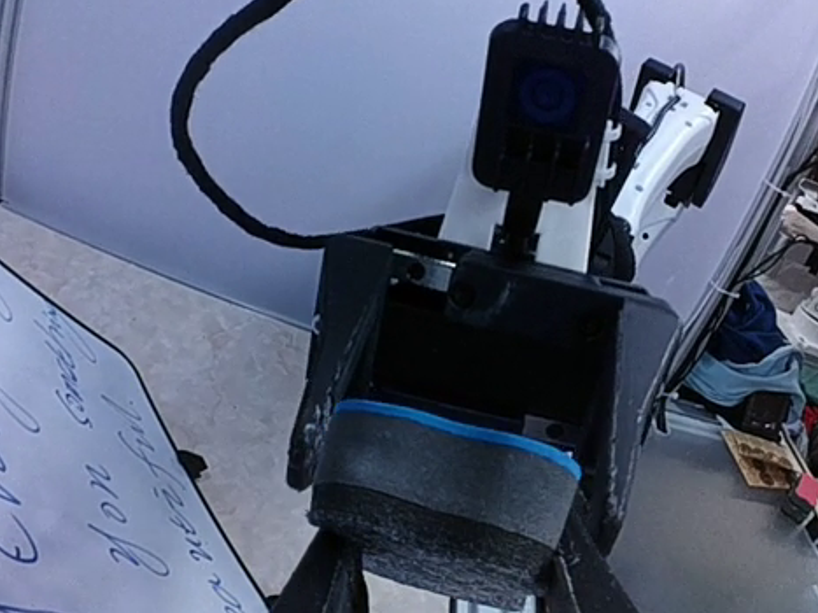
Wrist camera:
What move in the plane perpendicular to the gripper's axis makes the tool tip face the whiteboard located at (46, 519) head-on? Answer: left: 7.5 inches and down: 5.7 inches
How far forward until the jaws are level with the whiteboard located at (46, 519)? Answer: 3.4 inches
